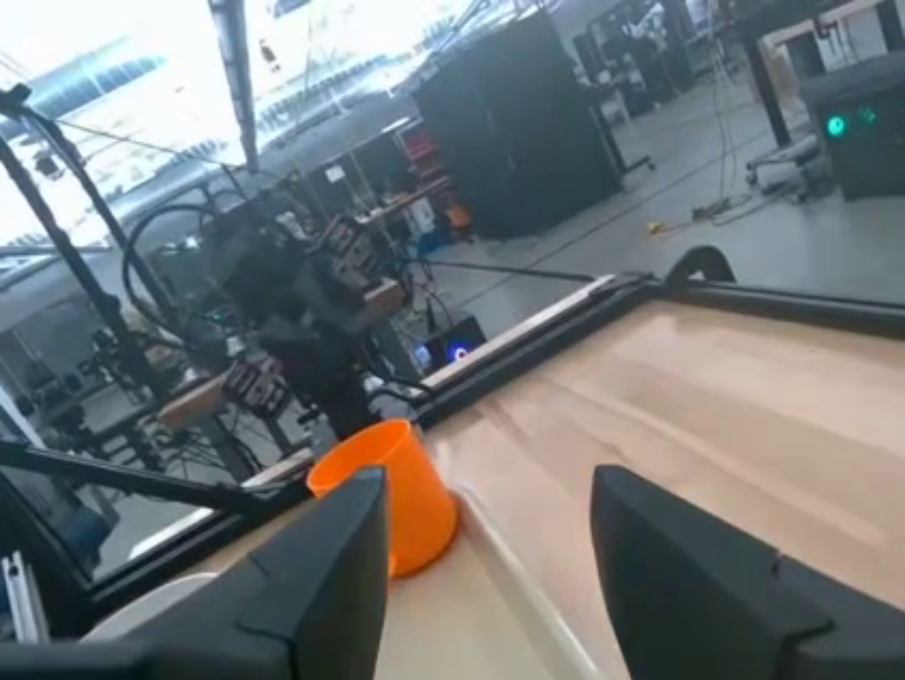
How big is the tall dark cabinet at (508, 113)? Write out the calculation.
Physical size ~ 138.0 cm
Edge pixels: (472, 40), (562, 220)
Size in pixels = sqrt((562 - 472)**2 + (220 - 40)**2) = 201 px
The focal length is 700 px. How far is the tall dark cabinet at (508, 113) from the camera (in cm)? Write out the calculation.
Distance from the camera = focal length * physical size / size in pixels = 700 * 138.0 / 201 = 480.6 cm
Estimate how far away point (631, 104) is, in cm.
491.3
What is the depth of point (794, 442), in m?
0.43
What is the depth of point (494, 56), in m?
4.80
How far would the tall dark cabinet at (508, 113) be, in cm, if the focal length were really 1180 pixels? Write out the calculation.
Distance from the camera = focal length * physical size / size in pixels = 1180 * 138.0 / 201 = 810.1 cm
